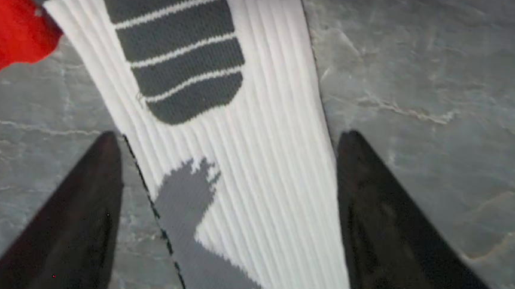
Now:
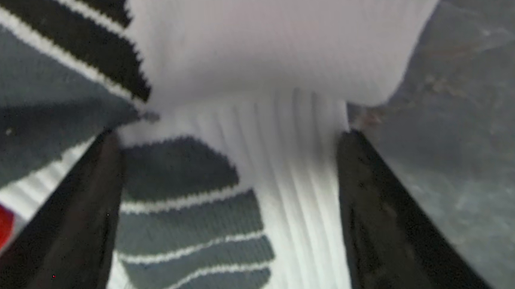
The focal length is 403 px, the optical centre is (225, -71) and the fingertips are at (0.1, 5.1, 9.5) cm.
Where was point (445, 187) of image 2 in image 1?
[361, 4]
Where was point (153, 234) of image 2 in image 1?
[157, 37]
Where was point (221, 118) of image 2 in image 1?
out of view
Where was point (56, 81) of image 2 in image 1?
out of view
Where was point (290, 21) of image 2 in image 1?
out of view
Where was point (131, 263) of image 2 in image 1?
[142, 67]
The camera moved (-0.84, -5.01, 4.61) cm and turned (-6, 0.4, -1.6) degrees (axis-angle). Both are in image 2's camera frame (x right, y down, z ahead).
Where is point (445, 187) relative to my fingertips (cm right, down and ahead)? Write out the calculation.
Same point in image 1: (361, 4)
Lens distortion: small
With the camera's turn undone = (361, 4) rotated by (6, -0.4, 1.6) degrees = (354, -35)
Shift in y = -35 - 187 = -222 px
Pixels from centre = -35 - (-71) = 36 px
Depth = (focal length * move down - pixels from centre * move ahead) / shift = (403 * (-5.01) - 36 * 4.61) / (-222) = (-2019.03 - 165.96) / (-222) = -2184.99 / (-222) = 9.8 cm
Right of the camera: about 5.4 cm
Down from the camera: about 5.9 cm
Offset = (right, down, depth) - fingertips = (5.4, 5.9, 9.8) - (0.1, 5.1, 9.5) = (5.3, 0.8, 0.3) cm
Between the fingers? no
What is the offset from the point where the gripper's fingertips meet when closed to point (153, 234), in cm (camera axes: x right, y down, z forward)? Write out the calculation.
Same point in image 1: (157, 37)
Lens distortion: small
With the camera's turn undone = (157, 37) rotated by (6, -0.4, 1.6) degrees = (153, -9)
Shift in y = -9 - 234 = -243 px
Pixels from centre = -9 - (-71) = 62 px
Depth = (focal length * move down - pixels from centre * move ahead) / shift = (403 * (-5.01) - 62 * 4.61) / (-243) = (-2019.03 - 285.82) / (-243) = -2304.85 / (-243) = 9.5 cm
Right of the camera: about -1.7 cm
Down from the camera: about 6.7 cm
Offset = (right, down, depth) - fingertips = (-1.7, 6.7, 9.5) - (0.1, 5.1, 9.5) = (-1.8, 1.6, 0.0) cm
Between the fingers? maybe
